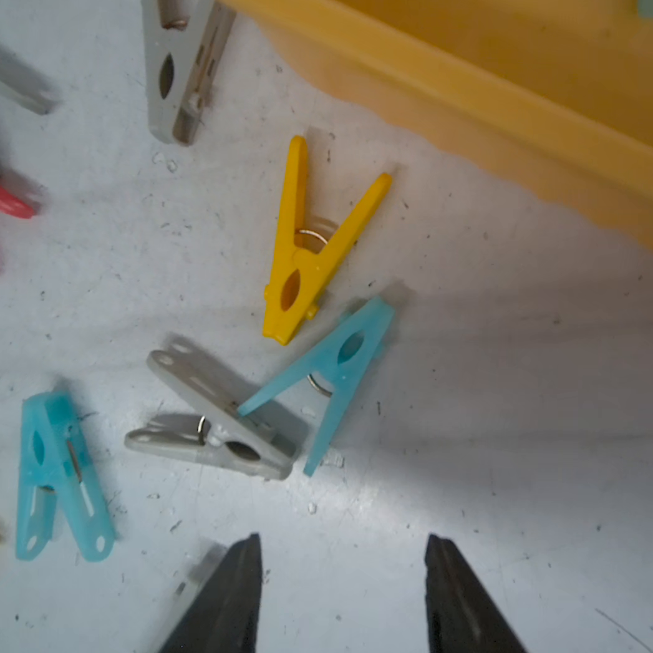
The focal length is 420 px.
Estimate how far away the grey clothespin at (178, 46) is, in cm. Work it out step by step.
Physical size: about 2.3 cm
Edges: (144, 48), (224, 44)
Size in the image = sqrt((224 - 144)^2 + (48 - 44)^2) = 80 px
Distance = focal length * physical size / size in the image = 420 * 2.3 / 80 = 12.1 cm
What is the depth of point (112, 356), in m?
0.144
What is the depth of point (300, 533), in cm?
14.3
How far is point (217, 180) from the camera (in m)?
0.134
